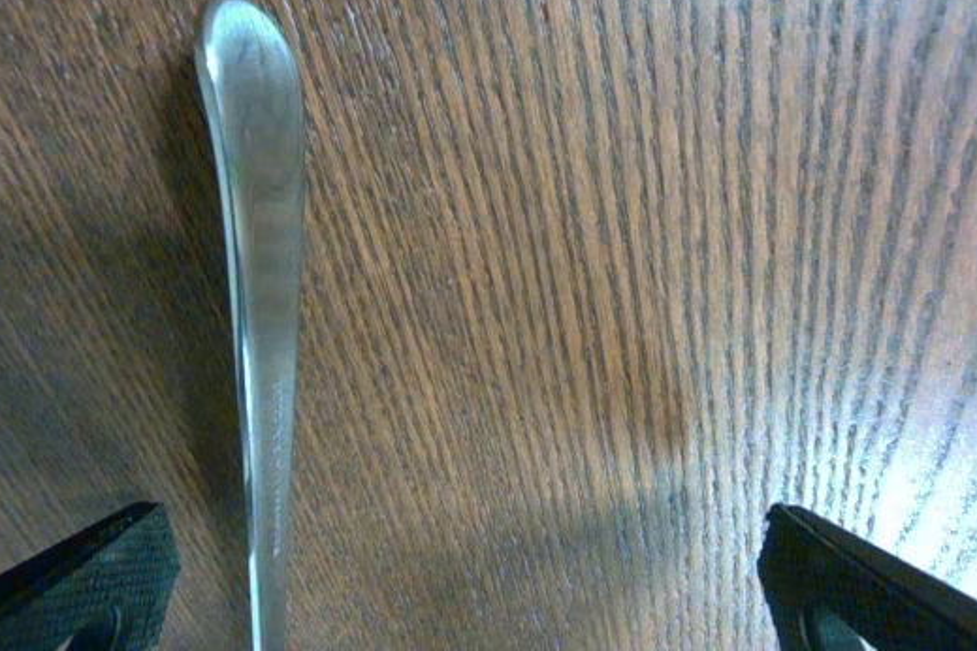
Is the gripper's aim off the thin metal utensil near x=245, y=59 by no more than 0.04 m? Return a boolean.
false
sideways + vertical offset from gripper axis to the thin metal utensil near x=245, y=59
1.0 in left, 2.7 in up
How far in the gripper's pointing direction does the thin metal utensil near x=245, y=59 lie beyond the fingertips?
roughly 0.2 in
